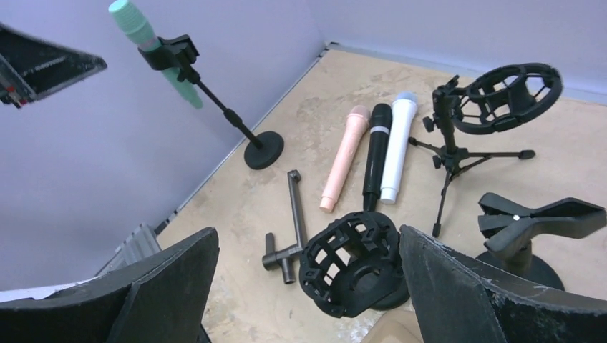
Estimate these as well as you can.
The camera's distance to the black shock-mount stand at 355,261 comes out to 12.2 in.
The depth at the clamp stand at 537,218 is 9.0 in.
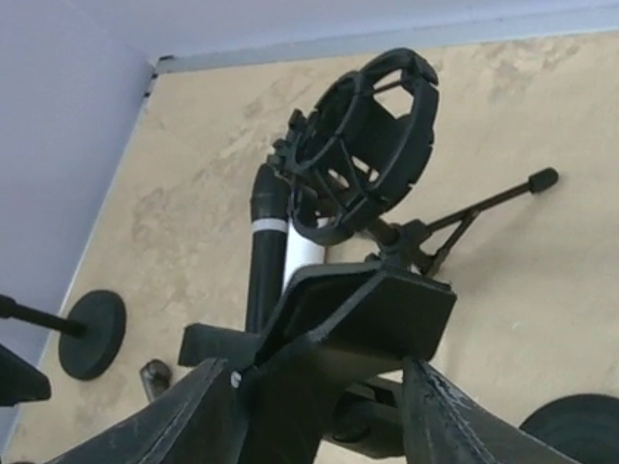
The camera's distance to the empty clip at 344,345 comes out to 5.4 in.
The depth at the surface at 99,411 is 27.2 in.
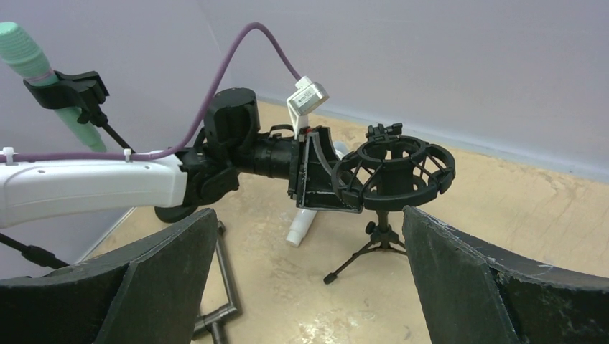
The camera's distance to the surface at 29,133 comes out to 22.6 in.
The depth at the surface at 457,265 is 3.8 in.
